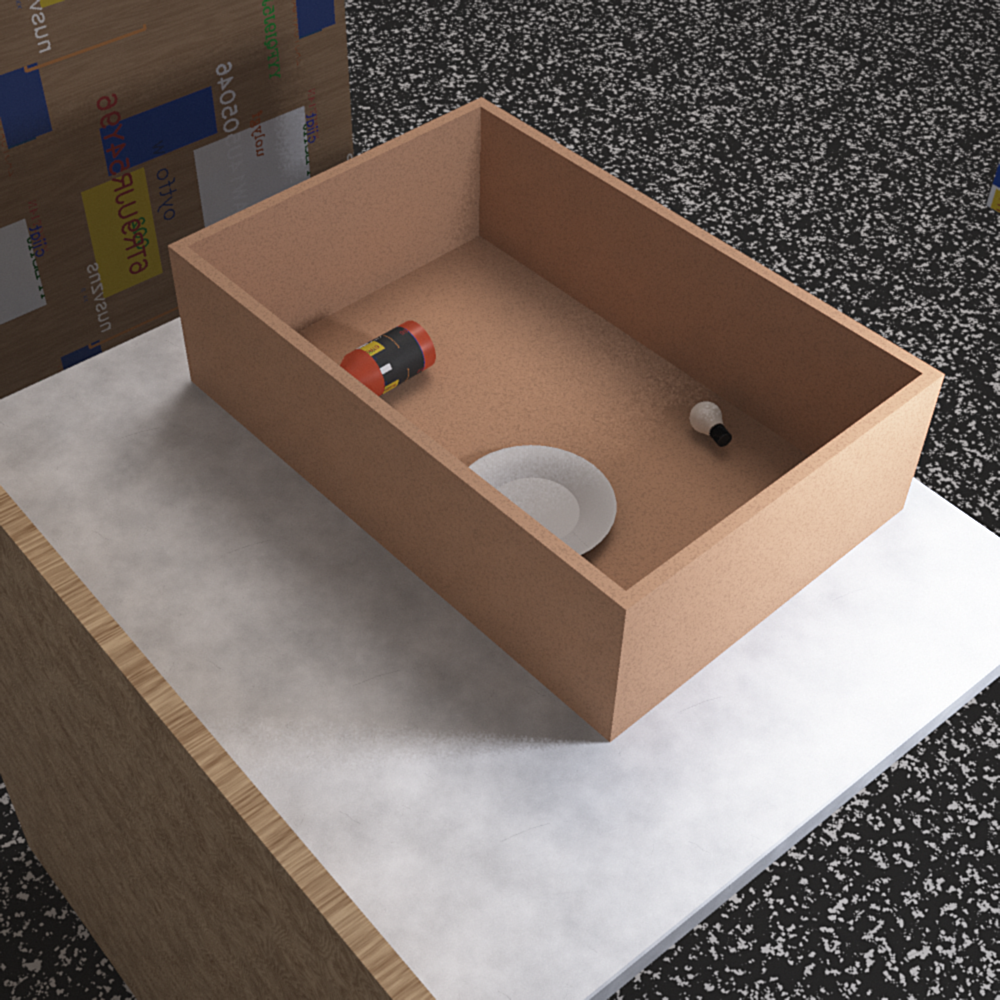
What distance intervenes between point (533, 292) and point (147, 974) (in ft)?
2.84

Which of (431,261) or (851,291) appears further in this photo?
(851,291)

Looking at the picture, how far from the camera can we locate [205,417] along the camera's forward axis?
1.50 m

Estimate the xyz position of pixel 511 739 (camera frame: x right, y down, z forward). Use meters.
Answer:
(0.009, 0.198, 1.242)

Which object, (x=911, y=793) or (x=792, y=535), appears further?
(x=911, y=793)

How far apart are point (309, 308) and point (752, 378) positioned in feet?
1.54

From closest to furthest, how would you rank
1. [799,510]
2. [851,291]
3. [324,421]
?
1. [799,510]
2. [324,421]
3. [851,291]

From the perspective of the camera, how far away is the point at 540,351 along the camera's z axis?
1.58 meters

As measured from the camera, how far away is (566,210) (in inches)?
62.07

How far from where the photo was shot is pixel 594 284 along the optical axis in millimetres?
1603

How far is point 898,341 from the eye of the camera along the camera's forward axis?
108.16 inches

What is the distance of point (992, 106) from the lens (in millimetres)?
3314

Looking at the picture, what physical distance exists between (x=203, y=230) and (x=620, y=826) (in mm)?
686

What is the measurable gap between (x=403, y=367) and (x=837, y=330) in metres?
0.43

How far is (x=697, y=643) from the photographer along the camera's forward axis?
1.26 m

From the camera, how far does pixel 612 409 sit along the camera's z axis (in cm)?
152.0

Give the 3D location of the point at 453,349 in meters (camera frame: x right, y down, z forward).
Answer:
(-0.049, -0.158, 1.580)

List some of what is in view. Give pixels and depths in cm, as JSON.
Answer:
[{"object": "bottle", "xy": [391, 357], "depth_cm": 149.8}]
